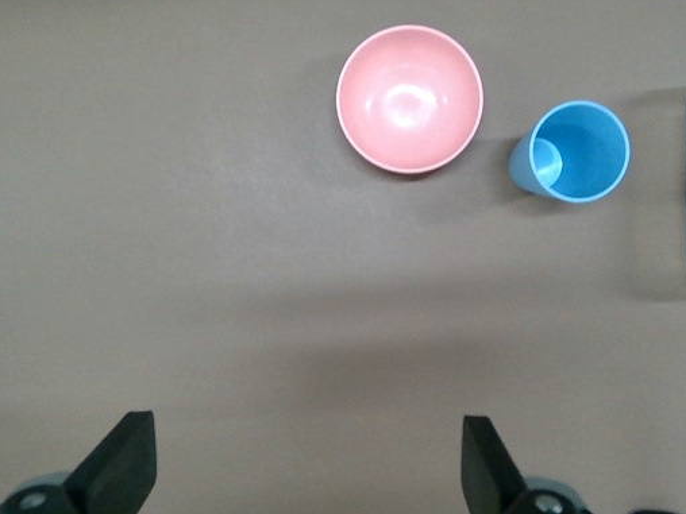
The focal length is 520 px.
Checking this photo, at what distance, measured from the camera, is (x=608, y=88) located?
52.5cm

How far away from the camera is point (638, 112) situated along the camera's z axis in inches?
20.70

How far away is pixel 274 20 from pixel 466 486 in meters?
0.500

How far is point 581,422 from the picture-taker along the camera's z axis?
1.797 ft

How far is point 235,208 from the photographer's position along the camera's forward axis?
0.539 metres

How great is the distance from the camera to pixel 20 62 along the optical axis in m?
0.534

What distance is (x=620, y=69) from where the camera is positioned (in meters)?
0.523

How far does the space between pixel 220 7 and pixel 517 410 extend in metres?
0.519

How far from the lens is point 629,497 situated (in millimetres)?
552

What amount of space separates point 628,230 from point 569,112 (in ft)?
0.552

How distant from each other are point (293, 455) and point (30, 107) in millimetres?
456

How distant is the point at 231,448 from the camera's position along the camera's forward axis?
555mm

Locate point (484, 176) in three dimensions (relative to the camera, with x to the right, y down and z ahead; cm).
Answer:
(14.5, -8.4, 53.3)

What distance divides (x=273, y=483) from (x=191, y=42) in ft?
1.535

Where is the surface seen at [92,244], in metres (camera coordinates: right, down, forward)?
(-0.261, -0.013, 0.545)

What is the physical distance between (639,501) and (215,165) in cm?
56.7

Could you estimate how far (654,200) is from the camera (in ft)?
1.744

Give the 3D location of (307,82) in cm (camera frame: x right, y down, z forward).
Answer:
(-3.7, -17.9, 53.0)
